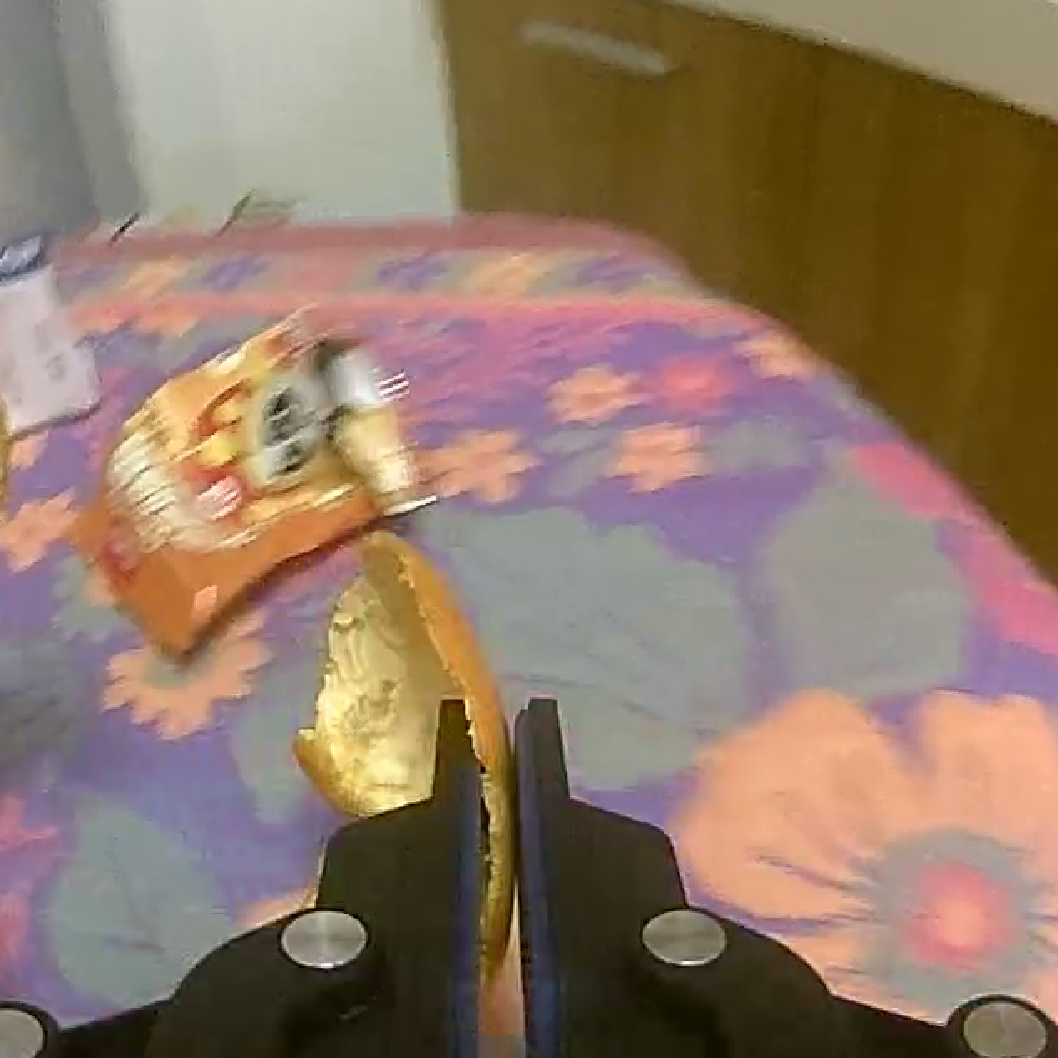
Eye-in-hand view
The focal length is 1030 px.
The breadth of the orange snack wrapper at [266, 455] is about 0.10 m.
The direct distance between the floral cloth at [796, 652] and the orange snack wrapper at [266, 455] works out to 0.15 m.
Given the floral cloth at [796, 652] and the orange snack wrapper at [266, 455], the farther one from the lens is the orange snack wrapper.
